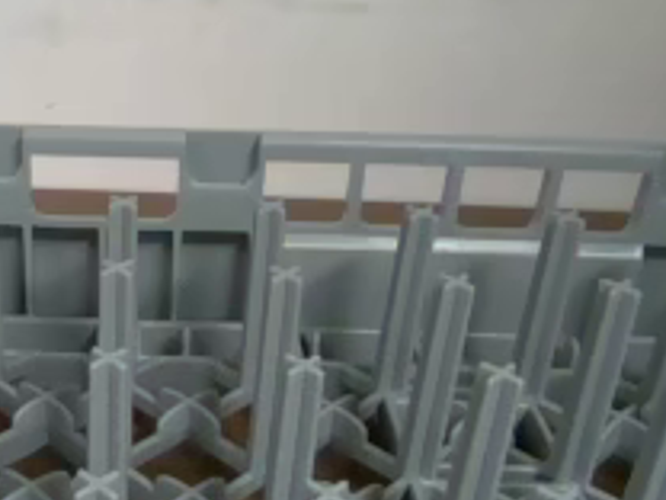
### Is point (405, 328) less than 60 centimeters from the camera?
yes

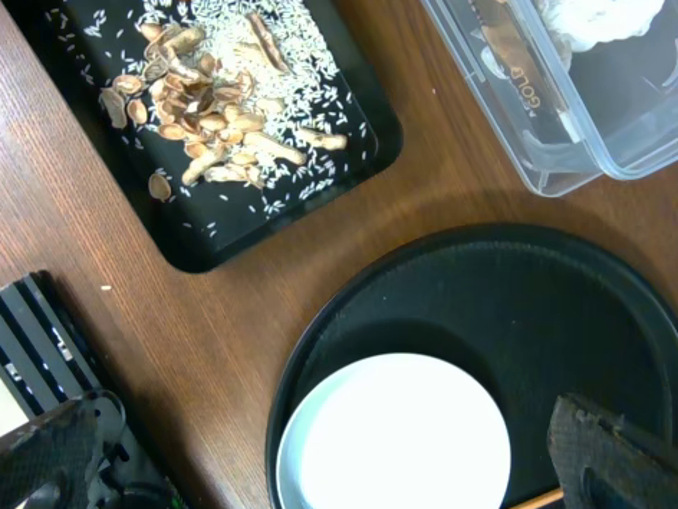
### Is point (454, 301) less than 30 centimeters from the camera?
no

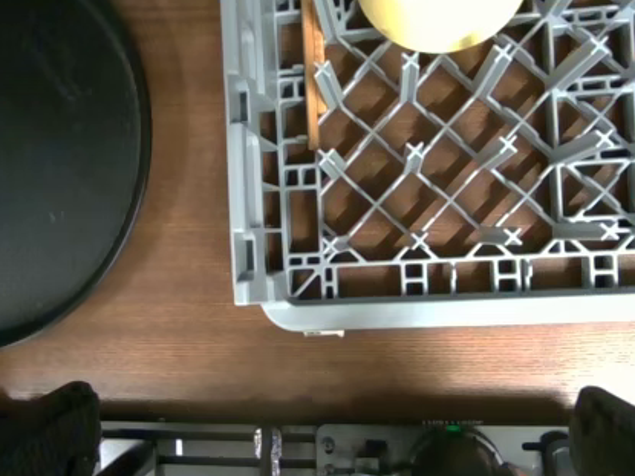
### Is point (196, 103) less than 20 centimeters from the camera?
no

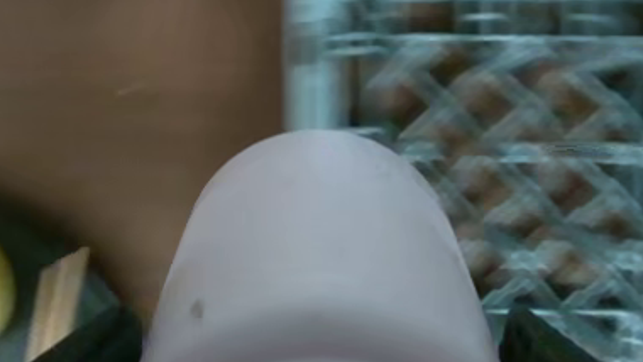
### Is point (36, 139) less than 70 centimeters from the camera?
yes

